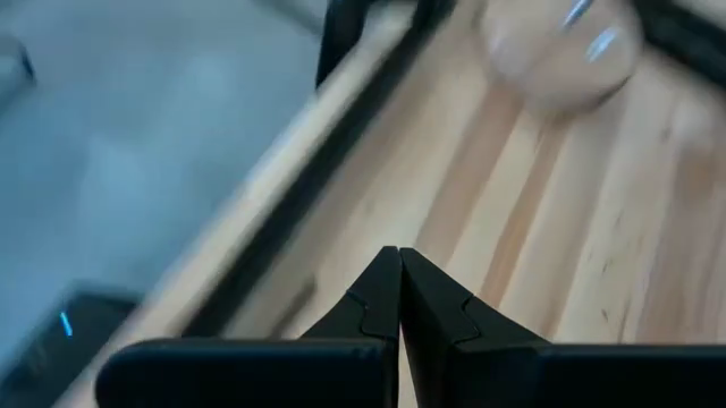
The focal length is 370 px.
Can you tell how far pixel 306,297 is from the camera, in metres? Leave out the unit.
0.211

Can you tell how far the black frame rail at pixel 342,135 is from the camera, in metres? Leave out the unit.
0.237

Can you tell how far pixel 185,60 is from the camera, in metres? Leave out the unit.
1.098

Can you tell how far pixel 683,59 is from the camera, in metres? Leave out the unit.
0.355

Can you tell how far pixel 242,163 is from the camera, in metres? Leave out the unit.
1.035

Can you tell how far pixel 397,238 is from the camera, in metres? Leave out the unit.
0.234

